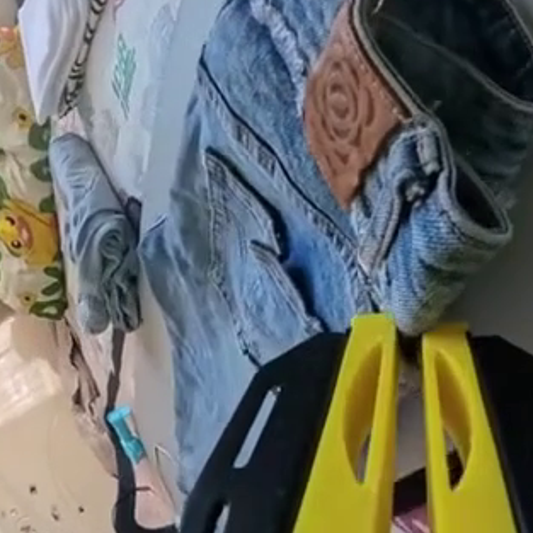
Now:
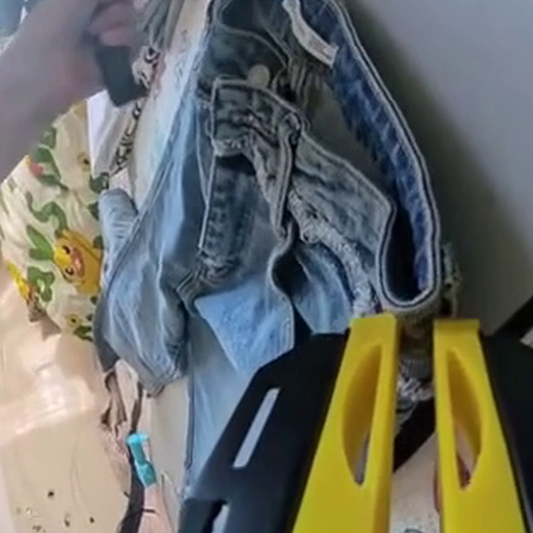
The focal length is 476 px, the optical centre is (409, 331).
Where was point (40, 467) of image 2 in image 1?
[15, 463]
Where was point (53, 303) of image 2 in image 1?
[2, 284]
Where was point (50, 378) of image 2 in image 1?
[9, 367]
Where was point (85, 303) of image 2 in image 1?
[39, 276]
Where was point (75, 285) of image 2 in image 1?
[24, 258]
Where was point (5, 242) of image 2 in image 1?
out of view
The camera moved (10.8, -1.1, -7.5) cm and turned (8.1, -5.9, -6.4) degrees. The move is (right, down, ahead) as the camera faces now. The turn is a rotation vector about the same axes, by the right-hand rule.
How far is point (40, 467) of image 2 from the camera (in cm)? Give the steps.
In image 1: (15, 463)
Lens distortion: too large to triangulate
Depth by eye ≈ 159.4 cm
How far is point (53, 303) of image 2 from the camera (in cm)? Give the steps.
In image 1: (2, 284)
Lens distortion: too large to triangulate
Depth by eye ≈ 131.2 cm
